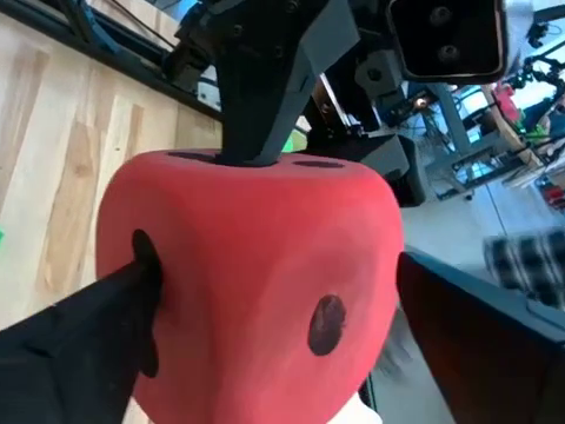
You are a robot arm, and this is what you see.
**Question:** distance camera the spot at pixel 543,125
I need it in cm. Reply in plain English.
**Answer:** Around 298.9 cm.

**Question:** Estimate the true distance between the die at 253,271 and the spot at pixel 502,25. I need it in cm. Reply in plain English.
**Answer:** 14.3 cm

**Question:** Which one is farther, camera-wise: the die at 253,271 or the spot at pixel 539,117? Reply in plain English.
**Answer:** I think the spot at pixel 539,117.

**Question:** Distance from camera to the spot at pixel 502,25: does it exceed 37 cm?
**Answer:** No

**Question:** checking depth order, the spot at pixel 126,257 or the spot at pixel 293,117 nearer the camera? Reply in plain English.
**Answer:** The spot at pixel 126,257 is closer.

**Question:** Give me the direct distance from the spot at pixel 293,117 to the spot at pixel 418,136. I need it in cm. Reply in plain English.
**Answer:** 342.1 cm or so.

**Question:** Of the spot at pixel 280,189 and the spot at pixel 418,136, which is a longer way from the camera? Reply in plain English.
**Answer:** I think the spot at pixel 418,136.

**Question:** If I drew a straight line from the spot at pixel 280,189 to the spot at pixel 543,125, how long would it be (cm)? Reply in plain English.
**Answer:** That's roughly 354.0 cm.

